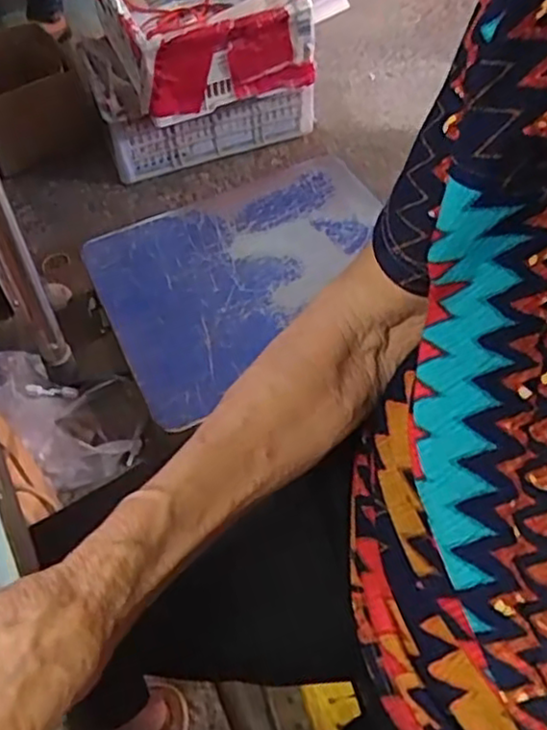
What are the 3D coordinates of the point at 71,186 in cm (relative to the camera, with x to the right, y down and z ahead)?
(-45.3, -40.2, 146.8)

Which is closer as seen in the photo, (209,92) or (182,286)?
(182,286)

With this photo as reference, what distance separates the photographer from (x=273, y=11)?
1.13 meters

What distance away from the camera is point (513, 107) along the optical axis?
0.23 meters

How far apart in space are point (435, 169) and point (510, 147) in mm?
47

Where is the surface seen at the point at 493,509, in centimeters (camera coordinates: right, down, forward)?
(8.8, 5.6, 29.4)

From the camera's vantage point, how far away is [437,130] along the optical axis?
0.28m

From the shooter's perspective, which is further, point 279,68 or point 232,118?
point 232,118

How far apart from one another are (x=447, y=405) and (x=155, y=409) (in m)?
0.72

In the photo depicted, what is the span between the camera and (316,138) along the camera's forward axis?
4.839ft

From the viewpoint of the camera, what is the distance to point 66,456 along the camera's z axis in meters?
1.03

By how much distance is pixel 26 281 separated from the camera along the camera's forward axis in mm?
887

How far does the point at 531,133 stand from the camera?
23.4 centimetres

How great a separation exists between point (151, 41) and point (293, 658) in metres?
1.02

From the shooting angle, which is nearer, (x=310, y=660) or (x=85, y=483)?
(x=310, y=660)

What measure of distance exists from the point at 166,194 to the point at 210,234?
30.7 cm

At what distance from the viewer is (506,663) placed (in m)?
0.29

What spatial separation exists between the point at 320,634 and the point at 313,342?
20.1 centimetres

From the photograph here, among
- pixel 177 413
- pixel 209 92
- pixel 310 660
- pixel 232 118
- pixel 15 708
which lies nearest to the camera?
pixel 15 708

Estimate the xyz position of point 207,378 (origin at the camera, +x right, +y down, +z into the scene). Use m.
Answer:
(-0.099, 0.016, 1.010)

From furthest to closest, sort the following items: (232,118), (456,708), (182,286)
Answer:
(232,118)
(182,286)
(456,708)

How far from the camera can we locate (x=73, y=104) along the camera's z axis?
4.605ft

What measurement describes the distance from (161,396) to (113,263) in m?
0.28
